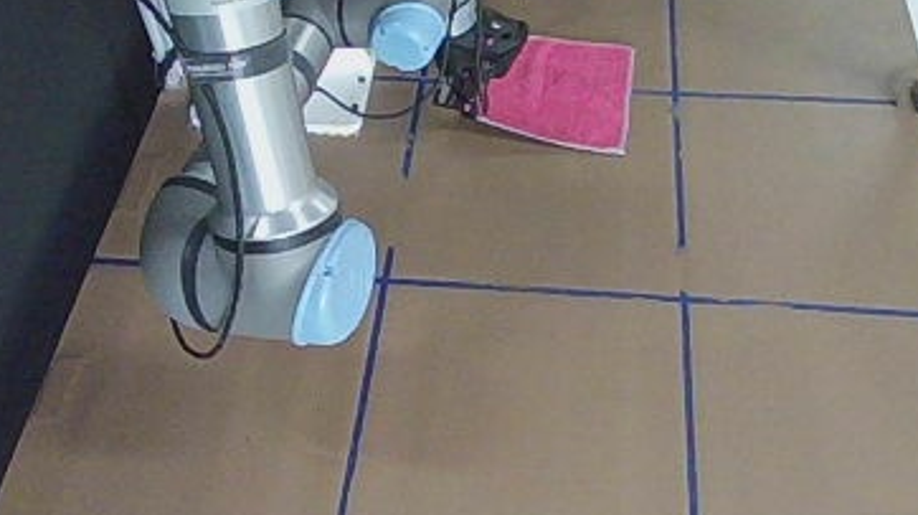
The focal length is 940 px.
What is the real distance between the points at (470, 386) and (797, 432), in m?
0.400
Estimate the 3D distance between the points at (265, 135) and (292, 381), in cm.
45.5
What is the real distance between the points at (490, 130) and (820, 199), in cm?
49.1
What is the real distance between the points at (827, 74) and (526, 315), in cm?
68.1
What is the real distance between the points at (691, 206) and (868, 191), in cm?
26.0
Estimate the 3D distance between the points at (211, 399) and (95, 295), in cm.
23.9
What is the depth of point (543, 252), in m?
1.283
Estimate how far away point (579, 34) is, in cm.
154.8
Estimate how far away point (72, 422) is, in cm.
112.5
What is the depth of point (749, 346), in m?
1.192
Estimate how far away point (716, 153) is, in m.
1.394
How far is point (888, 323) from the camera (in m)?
1.219
